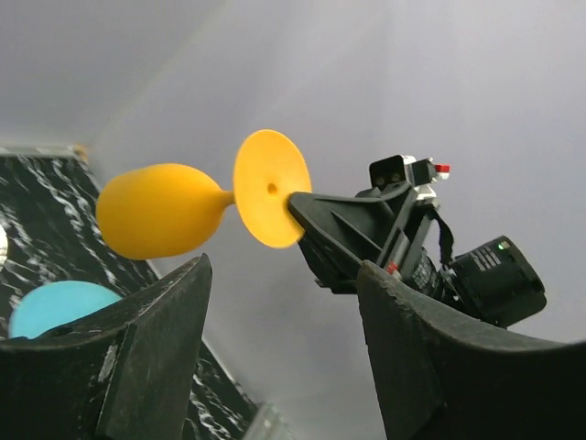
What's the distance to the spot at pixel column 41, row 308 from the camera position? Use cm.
20.8 centimetres.
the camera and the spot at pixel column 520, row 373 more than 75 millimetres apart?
No.
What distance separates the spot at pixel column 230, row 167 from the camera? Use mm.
758 millimetres.
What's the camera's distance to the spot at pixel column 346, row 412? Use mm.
771 millimetres.
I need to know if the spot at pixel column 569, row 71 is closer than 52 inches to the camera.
Yes.
